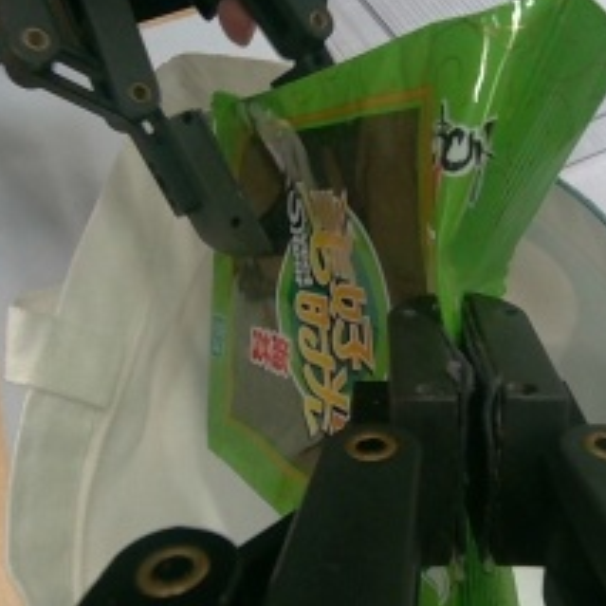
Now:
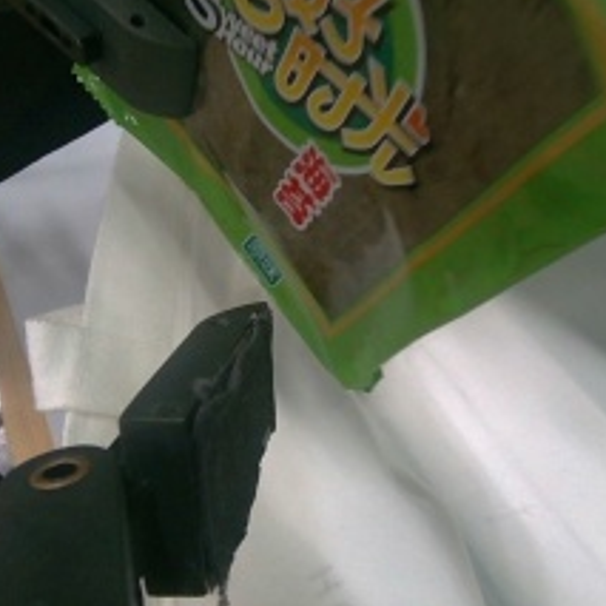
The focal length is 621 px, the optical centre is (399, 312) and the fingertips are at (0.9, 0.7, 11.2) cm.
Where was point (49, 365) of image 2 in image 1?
[21, 348]
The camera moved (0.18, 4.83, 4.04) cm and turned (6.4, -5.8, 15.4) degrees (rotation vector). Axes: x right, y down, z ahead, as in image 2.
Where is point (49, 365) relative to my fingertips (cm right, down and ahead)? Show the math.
In image 1: (21, 348)
Lens distortion: small
With the camera's turn undone = (21, 348) rotated by (-6.4, 5.8, -15.4) degrees = (126, 502)
Disparity in y = 502 - 365 = 137 px
Pixels from centre = 502 - 312 = 190 px
Depth = (focal length · move down - pixels from centre · move ahead) / disparity = (621 · 4.83 - 190 · 4.04) / 137 = (2999.43 - 767.6) / 137 = 2231.83 / 137 = 16.3 cm
Right of the camera = (x - centre x) · depth / focal length = (49 - 399) · 16.3 / 621 = -9.2 cm
Down from the camera = (y - centre y) · depth / focal length = (365 - 312) · 16.3 / 621 = 1.4 cm
Offset = (right, down, depth) - fingertips = (-9.2, 1.4, 16.3) - (0.9, 0.7, 11.2) = (-10.1, 0.7, 5.1) cm
Is that point where the fingertips would close? no
